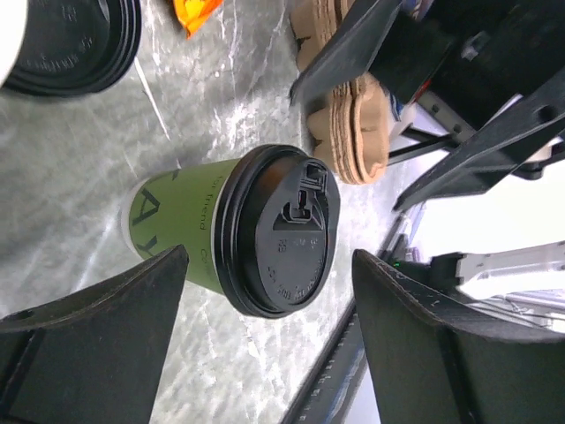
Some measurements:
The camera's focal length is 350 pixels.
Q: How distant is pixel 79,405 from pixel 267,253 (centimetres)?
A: roughly 9.0 cm
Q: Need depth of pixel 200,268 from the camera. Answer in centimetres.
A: roughly 16.4 cm
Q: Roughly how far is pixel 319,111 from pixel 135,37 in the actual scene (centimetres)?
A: roughly 23.7 cm
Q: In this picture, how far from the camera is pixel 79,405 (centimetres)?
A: roughly 7.5 cm
